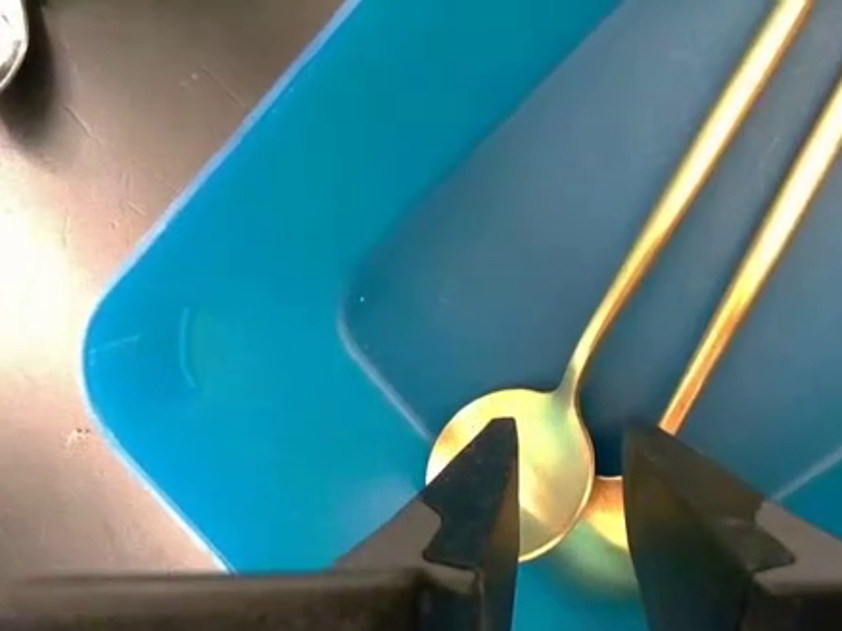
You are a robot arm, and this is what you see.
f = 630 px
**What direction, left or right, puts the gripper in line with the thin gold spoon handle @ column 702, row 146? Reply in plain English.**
The thin gold spoon handle @ column 702, row 146? right.

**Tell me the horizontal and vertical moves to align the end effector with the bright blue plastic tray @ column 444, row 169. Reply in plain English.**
Translate 2.7 centimeters left and 4.3 centimeters up.

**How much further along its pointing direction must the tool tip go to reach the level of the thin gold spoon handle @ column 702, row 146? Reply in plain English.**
Looks like 4.1 centimeters.

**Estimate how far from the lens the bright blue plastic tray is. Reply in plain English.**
About 14.2 centimeters.

